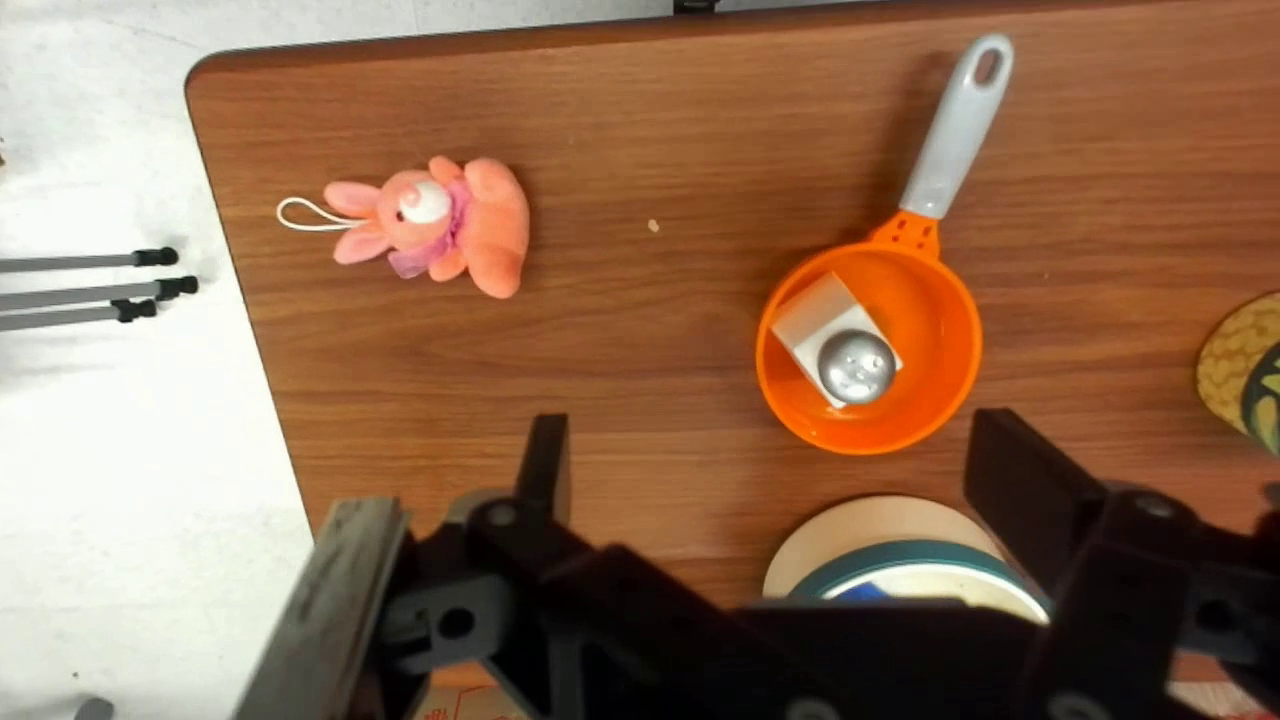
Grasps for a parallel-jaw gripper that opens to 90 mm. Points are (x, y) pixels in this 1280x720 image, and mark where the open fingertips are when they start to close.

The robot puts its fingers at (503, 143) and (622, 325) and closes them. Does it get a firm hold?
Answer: No

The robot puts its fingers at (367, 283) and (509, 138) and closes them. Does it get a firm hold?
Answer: Yes

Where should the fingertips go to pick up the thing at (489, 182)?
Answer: [[421, 121], [427, 287]]

